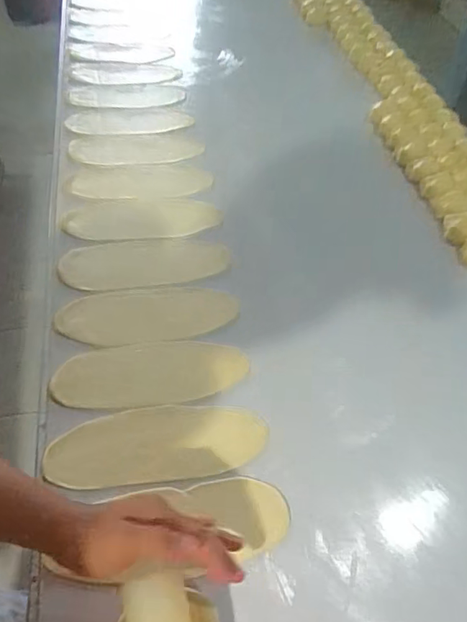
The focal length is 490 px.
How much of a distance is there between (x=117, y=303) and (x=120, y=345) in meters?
0.068

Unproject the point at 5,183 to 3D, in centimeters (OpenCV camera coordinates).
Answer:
(-101.2, -56.7, 218.7)

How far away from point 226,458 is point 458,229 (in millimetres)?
534

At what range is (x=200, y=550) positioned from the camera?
0.397 metres

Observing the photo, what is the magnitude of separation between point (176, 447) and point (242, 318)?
0.204 metres

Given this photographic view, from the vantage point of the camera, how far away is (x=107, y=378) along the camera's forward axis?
592 mm

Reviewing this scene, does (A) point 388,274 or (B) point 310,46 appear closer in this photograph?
(A) point 388,274

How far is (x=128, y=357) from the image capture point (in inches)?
24.19

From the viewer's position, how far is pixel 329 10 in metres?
1.296

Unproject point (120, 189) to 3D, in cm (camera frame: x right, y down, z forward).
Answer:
(-18.7, -20.2, 81.4)

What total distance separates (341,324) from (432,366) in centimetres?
13.8

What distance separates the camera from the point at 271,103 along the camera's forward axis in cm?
110.4

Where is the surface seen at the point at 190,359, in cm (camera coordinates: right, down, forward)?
(-5.4, 6.1, 62.1)

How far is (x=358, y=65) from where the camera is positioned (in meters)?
1.147

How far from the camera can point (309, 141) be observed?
1039 millimetres

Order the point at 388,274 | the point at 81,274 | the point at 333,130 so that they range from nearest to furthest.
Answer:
1. the point at 81,274
2. the point at 388,274
3. the point at 333,130

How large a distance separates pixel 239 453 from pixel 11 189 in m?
2.032

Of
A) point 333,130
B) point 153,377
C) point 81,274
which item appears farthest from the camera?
point 333,130

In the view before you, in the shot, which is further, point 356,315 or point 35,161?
point 35,161

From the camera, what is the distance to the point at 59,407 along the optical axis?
22.18 inches

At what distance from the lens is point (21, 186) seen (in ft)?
7.144

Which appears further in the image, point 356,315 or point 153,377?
point 356,315

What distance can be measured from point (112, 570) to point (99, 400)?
0.227 metres
